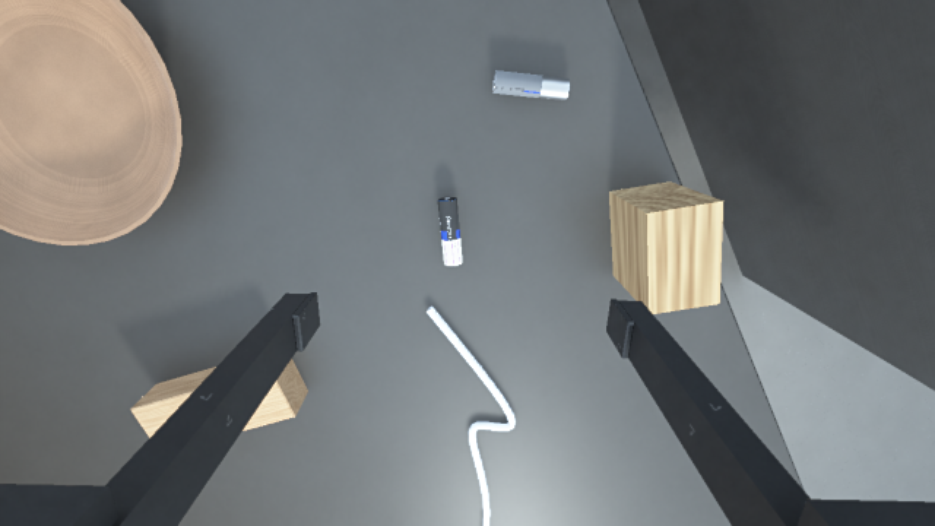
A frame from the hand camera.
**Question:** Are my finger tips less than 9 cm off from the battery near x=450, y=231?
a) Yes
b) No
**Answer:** b

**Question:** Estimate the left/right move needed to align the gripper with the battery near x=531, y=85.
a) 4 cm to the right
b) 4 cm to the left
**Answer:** a

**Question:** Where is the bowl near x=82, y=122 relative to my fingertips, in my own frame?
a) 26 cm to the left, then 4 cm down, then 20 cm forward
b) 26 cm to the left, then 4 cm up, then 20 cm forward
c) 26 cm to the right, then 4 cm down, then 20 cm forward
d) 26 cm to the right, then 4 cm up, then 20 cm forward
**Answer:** b

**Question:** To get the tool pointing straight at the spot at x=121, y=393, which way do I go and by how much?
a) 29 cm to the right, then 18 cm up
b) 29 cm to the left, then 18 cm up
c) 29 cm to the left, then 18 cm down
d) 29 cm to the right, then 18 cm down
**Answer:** c

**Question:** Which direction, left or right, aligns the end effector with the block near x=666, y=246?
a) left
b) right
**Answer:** b

